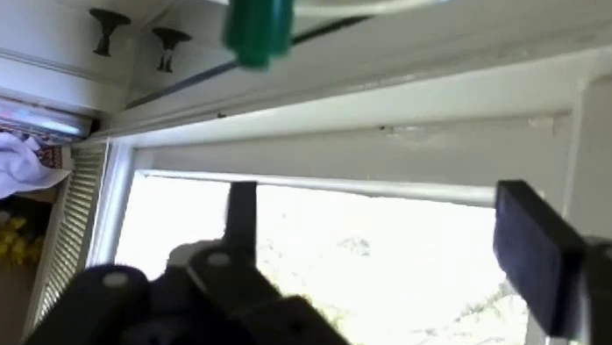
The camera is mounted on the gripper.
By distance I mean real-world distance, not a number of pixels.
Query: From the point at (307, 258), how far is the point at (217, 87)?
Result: Approximately 234 mm.
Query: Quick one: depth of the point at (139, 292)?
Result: Approximately 111 mm.
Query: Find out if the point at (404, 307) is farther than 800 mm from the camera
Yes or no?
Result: No.
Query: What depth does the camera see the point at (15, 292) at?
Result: Approximately 2055 mm.
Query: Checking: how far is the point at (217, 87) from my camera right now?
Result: Approximately 766 mm.
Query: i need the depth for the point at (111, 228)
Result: Approximately 1313 mm.
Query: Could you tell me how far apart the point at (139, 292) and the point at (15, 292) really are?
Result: Approximately 2179 mm.
